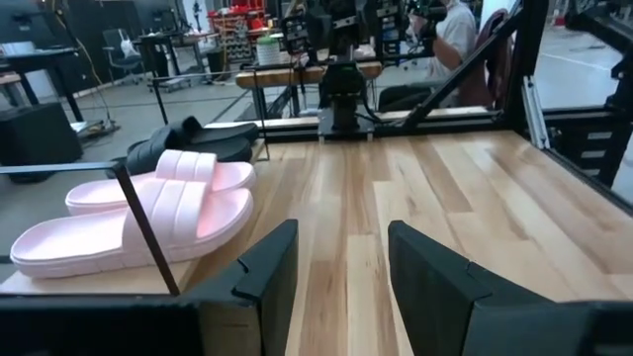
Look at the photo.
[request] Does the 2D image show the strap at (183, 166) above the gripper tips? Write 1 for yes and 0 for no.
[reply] 1
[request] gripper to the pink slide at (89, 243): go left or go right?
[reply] left
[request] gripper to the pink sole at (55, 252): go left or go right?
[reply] left
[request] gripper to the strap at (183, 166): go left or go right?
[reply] left
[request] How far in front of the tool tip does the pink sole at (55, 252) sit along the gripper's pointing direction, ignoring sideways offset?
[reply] 0.181 m
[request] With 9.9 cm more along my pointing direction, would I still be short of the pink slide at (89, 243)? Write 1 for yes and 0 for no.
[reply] 1
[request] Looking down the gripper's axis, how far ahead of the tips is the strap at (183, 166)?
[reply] 0.312 m
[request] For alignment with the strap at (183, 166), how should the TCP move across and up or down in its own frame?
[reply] 0.192 m left, 0.073 m down
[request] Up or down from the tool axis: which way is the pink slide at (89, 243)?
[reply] down
